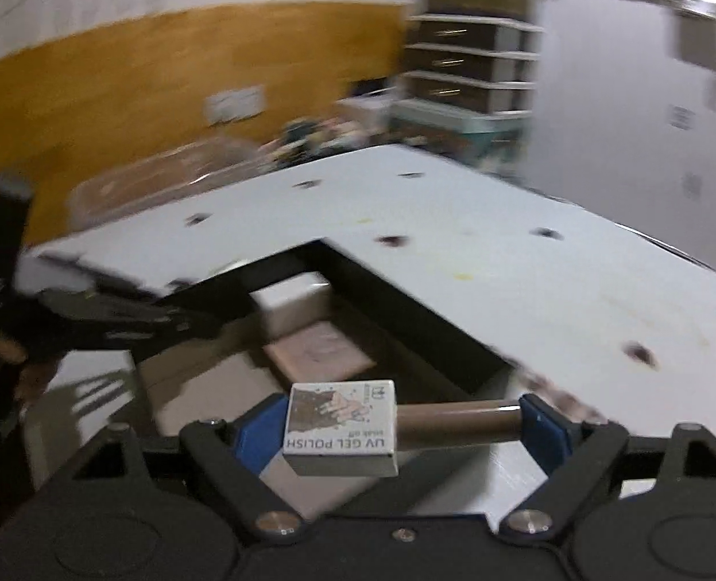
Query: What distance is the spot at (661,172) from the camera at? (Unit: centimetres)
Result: 90.0 cm
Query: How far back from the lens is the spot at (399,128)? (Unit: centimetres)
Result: 120.6 cm
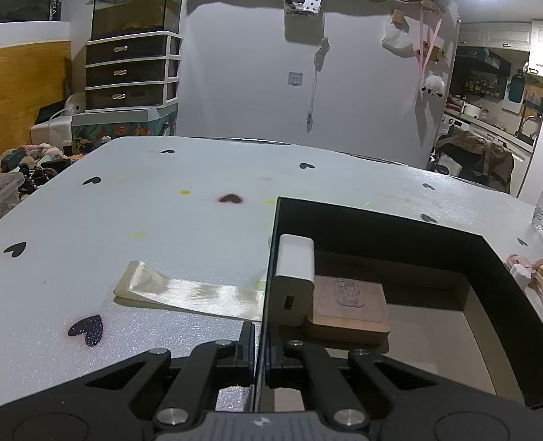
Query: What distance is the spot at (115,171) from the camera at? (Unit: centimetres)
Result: 42.3 cm
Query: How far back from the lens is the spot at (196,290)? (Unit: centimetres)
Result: 22.5 cm
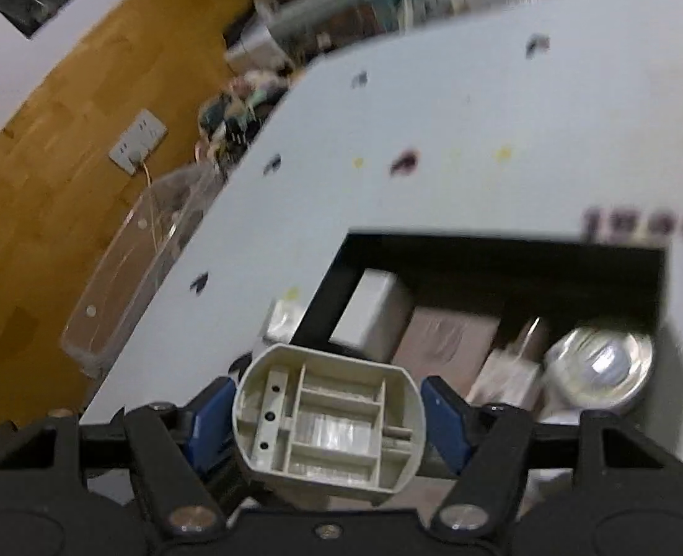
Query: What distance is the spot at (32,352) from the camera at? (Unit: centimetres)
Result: 92.4 cm
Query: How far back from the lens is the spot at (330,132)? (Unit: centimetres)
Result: 53.6 cm
